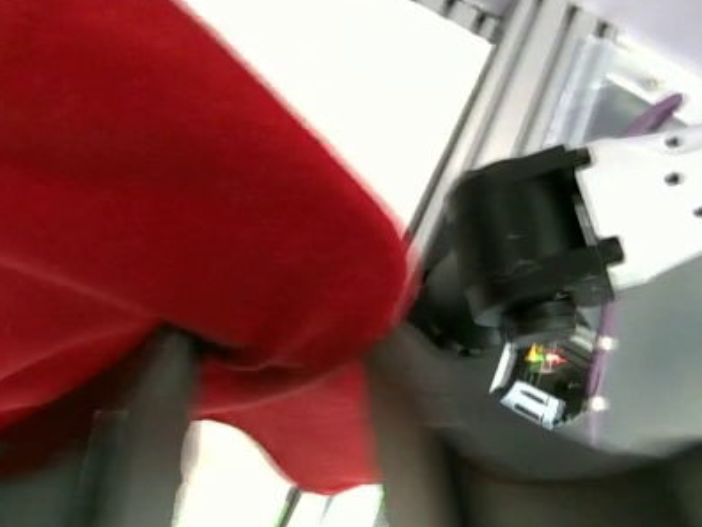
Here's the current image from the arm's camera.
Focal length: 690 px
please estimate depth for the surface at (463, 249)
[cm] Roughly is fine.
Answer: roughly 35 cm
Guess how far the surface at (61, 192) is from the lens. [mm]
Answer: roughly 113 mm
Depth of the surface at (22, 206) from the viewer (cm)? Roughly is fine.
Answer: roughly 11 cm
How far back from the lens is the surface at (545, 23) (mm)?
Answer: roughly 585 mm
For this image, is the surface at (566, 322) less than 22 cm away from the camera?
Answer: no
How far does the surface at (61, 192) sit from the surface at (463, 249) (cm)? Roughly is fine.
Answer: roughly 26 cm
